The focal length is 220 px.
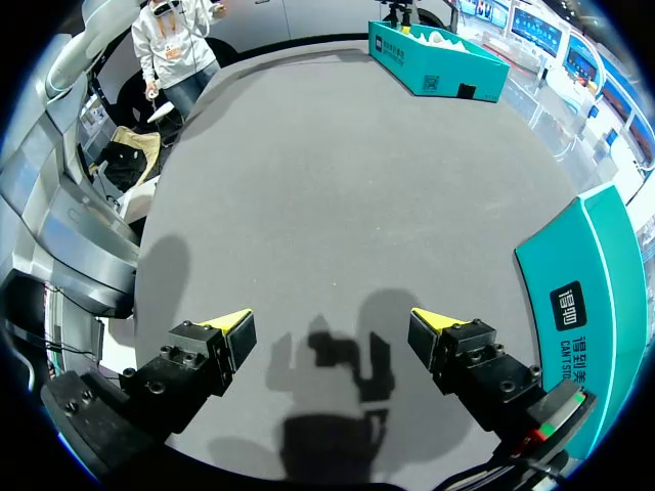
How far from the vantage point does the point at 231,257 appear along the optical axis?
0.27 meters

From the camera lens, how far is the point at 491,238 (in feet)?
0.80

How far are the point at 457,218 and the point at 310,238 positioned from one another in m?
0.20

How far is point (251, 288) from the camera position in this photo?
247 mm

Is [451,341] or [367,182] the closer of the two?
[451,341]

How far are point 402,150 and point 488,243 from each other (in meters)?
0.20

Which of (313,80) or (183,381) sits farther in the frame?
(313,80)

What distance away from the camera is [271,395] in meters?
0.19

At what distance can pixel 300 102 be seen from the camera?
0.42 m

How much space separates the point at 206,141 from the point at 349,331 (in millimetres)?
472

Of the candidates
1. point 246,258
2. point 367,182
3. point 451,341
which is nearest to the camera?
point 451,341

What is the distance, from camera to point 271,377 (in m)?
0.20

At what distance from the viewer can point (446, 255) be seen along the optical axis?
0.799ft

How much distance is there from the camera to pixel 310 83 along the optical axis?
18.37 inches

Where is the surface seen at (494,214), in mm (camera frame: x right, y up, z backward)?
(247, 32, -260)

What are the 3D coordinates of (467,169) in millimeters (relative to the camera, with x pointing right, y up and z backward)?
(226, 110, -300)

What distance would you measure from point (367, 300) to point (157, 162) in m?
1.66

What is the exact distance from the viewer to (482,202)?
27.1cm

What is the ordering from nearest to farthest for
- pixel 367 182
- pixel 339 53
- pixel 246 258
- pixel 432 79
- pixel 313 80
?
pixel 246 258 < pixel 367 182 < pixel 432 79 < pixel 313 80 < pixel 339 53

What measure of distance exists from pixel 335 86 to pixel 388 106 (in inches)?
6.23

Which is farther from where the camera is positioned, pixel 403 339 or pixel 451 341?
pixel 403 339

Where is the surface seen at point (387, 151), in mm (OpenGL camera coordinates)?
(90, 135, -326)

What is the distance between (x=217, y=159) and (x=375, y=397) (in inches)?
17.98
